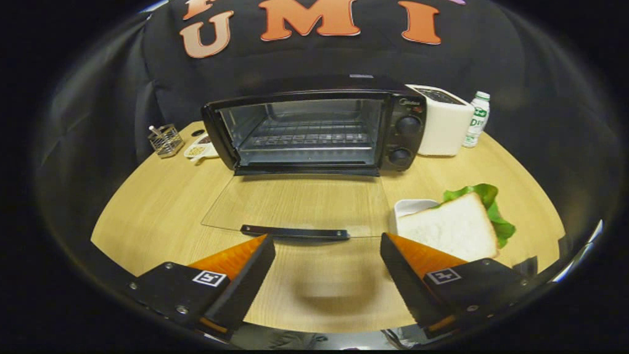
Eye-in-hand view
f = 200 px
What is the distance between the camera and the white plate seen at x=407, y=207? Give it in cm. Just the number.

28.0

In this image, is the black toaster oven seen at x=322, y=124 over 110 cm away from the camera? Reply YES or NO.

NO.

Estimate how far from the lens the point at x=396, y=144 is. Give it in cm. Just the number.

31.6

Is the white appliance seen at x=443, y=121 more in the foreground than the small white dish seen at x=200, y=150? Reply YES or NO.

YES.

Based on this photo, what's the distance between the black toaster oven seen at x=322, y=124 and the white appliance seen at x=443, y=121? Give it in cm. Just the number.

29.7

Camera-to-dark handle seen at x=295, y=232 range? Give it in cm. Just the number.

30.1

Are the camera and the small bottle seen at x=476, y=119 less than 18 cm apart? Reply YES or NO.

NO.

